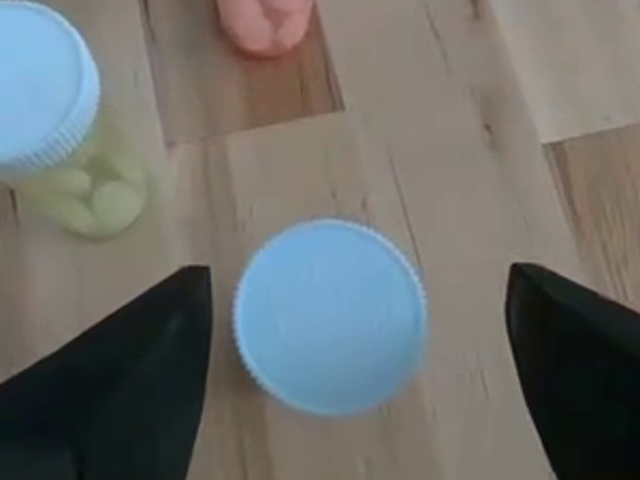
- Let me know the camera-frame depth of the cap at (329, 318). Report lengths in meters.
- 0.092 meters
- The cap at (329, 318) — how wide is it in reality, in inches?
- 1.0 inches
